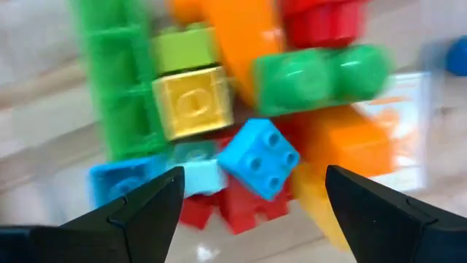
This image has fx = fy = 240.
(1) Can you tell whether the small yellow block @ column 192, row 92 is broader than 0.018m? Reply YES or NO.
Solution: YES
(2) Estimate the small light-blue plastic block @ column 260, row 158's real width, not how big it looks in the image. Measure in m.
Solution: ~0.037m
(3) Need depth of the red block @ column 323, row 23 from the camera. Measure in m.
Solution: ~0.118m
